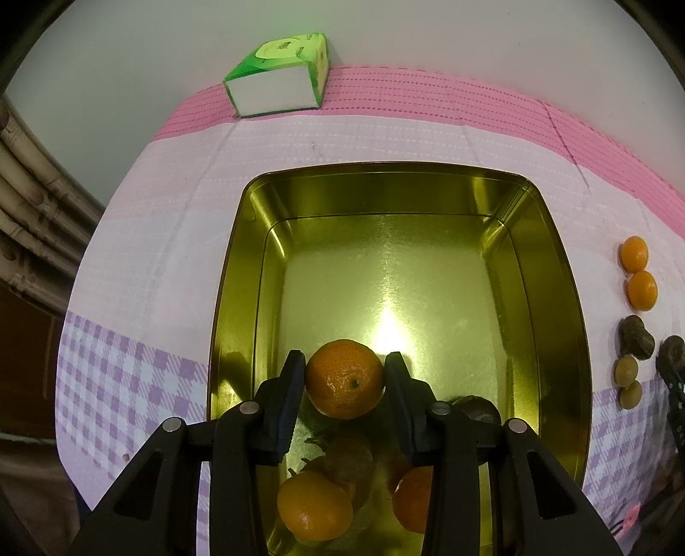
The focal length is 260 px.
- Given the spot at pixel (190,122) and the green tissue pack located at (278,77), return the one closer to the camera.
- the green tissue pack located at (278,77)
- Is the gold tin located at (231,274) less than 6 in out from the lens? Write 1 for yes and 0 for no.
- 1
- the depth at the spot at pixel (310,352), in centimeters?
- 14.2 cm
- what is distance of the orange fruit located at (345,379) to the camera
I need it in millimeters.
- 111 mm
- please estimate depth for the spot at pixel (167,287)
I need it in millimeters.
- 165 mm
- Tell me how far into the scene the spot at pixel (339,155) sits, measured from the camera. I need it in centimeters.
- 19.9 cm
